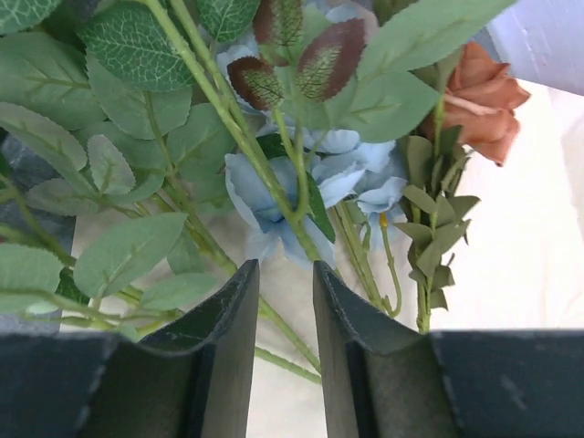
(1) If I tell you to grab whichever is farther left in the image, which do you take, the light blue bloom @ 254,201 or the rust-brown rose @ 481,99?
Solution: the light blue bloom
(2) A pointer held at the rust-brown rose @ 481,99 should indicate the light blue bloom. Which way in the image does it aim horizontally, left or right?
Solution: left
